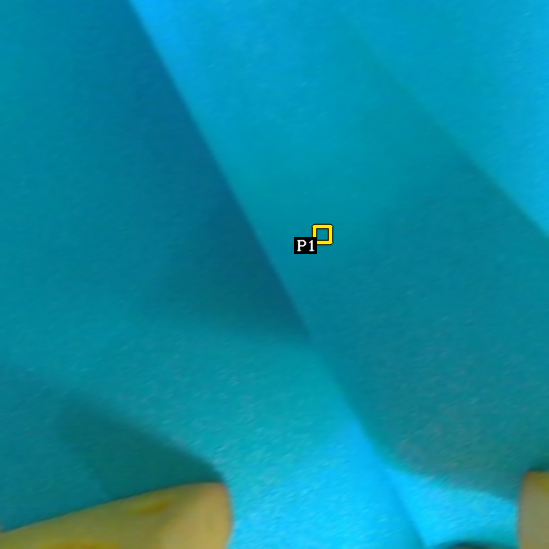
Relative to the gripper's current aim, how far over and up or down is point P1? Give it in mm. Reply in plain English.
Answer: Lining the jaws up with point P1 requires a translation of 6 mm to the left and 46 mm up.
